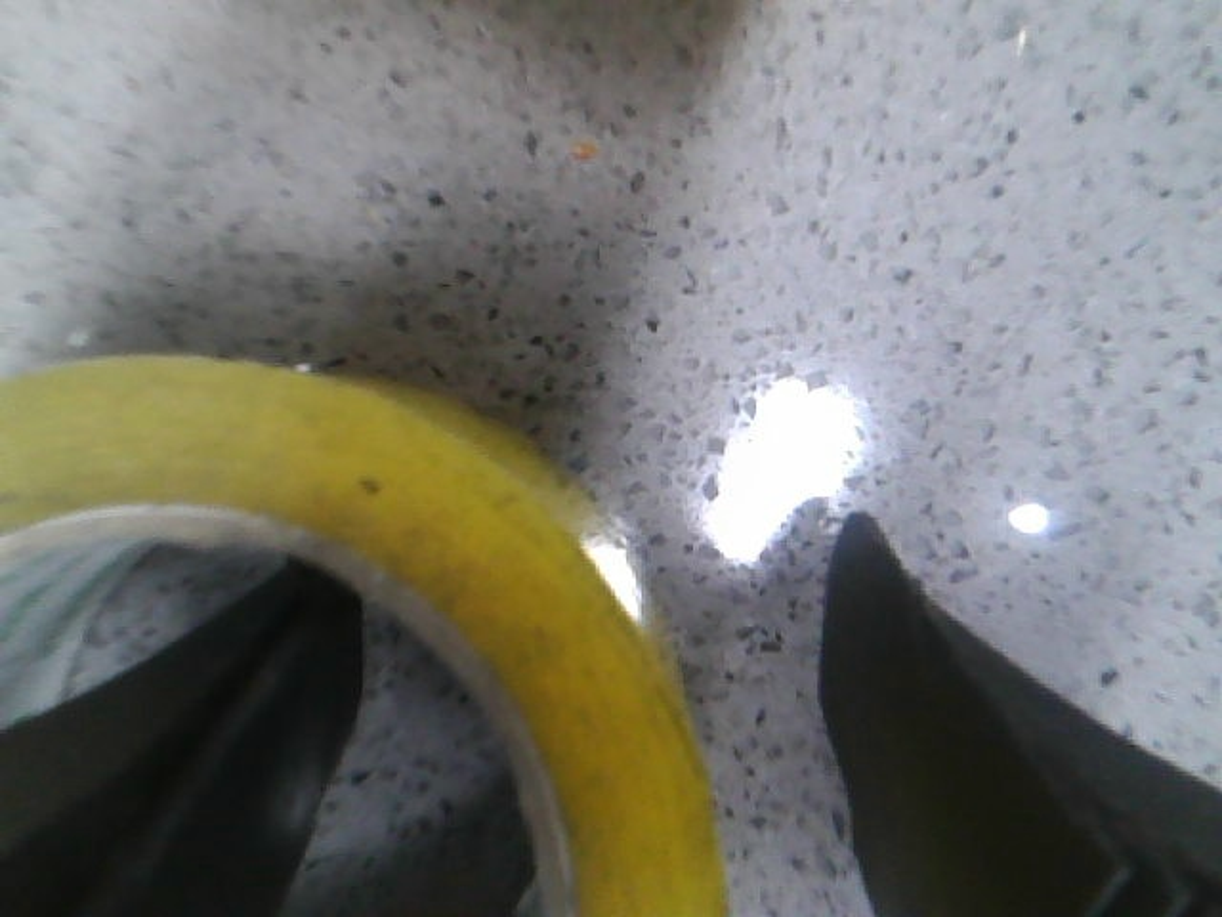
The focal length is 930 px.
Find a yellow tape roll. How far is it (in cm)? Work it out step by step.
Location: (388, 486)
Edges: (58, 369), (707, 790)
Size in the image = √((707 - 58)² + (790 - 369)²) = 774 px
Physical size ≈ 7.7 cm
Depth = focal length · physical size / size in the image = 930 · 7.7 / 774 = 9.3 cm
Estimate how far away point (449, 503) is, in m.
0.093
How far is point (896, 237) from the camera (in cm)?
14.0
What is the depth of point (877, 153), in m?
0.140
